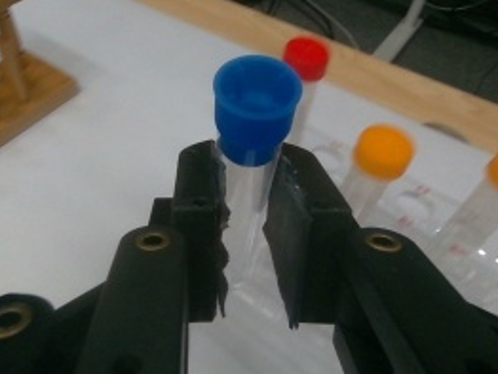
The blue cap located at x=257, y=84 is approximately 0.012 metres in width.
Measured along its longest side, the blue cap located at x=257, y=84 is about 0.019 metres.
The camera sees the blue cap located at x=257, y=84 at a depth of 0.066 metres.
